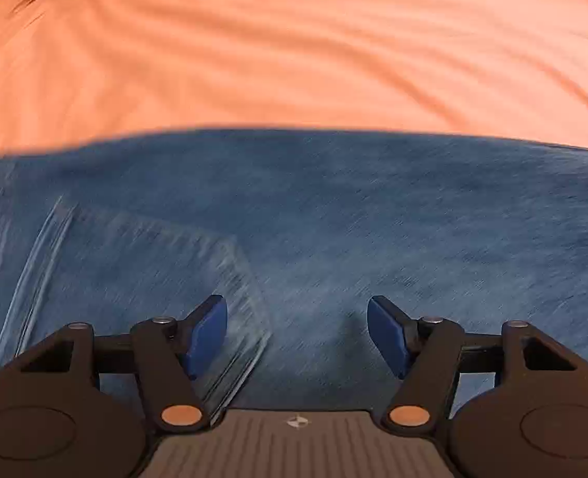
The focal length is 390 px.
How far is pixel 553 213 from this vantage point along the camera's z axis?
199 millimetres

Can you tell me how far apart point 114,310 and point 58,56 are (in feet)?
1.100

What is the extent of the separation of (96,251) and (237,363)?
9.8 cm

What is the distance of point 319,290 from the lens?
176mm

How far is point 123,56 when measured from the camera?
317 mm

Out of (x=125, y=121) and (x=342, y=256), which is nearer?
(x=342, y=256)

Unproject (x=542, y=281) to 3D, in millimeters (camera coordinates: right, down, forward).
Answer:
(133, 25, 177)

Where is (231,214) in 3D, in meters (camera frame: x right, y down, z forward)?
(-0.033, -0.013, 0.200)

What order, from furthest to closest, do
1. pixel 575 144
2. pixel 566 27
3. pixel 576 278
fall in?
pixel 566 27 > pixel 575 144 > pixel 576 278

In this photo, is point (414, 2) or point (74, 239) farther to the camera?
point (414, 2)

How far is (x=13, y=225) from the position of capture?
19.4 cm

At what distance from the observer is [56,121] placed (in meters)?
0.266

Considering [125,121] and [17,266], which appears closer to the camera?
[17,266]

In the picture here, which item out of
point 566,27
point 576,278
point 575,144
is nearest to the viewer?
point 576,278

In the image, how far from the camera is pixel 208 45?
1.032ft

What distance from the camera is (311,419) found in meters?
0.064

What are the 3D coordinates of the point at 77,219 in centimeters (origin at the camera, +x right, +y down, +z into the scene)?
(-12.5, -0.9, 19.7)

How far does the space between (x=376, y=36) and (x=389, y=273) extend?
0.242m

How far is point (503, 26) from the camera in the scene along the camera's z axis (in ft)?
1.093

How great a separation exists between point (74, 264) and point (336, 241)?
13.9cm

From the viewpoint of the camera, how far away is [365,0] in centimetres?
35.4

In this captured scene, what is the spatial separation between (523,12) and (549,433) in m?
0.505

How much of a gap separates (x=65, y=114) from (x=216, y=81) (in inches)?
5.27
